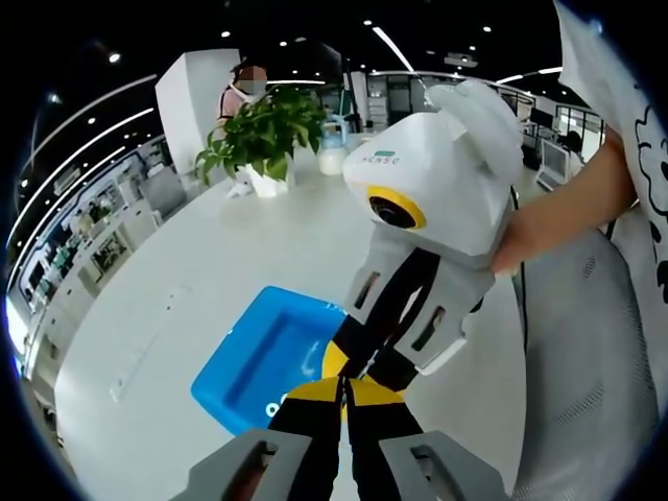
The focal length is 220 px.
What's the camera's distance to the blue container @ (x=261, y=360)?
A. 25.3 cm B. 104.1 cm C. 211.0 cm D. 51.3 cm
A
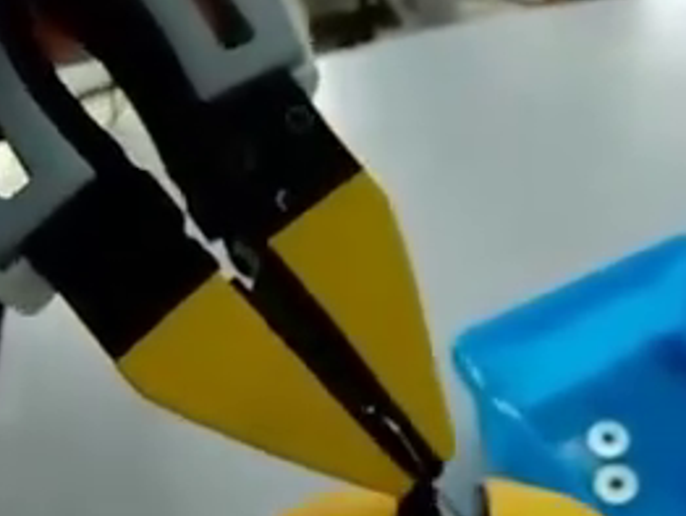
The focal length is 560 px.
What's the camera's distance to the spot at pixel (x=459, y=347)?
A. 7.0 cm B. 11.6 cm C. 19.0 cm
C
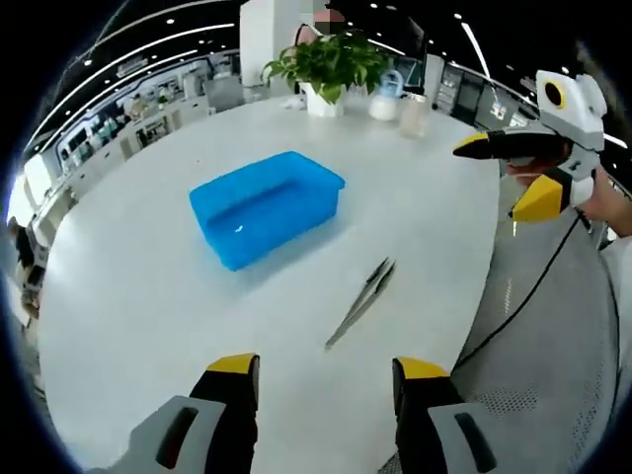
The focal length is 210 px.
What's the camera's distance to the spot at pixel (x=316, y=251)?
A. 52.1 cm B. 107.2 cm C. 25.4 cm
C
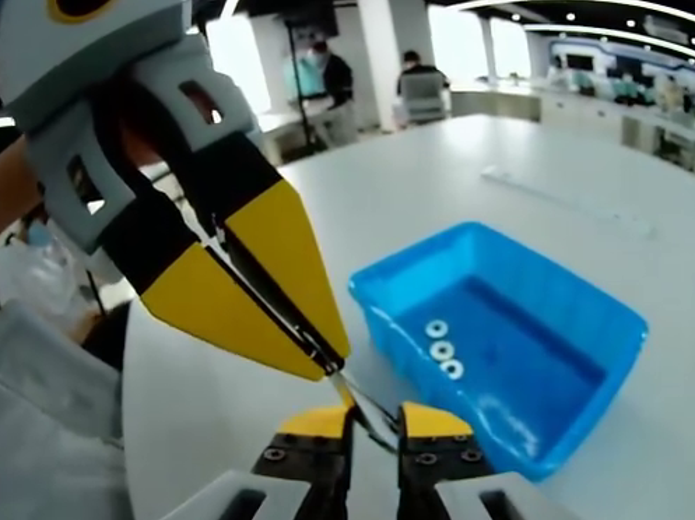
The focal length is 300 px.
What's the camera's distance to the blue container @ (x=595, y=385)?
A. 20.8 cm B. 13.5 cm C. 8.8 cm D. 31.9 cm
B
